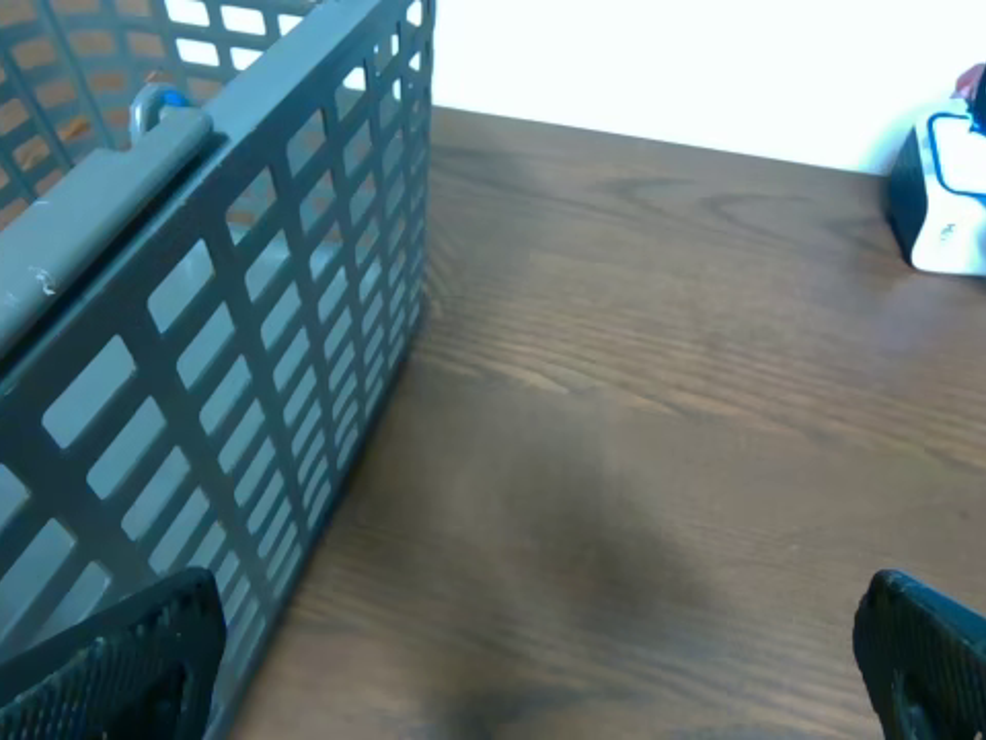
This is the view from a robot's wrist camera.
How far are you from the grey basket @ column 134, row 377? Measure from the fingertips. 11.6cm.
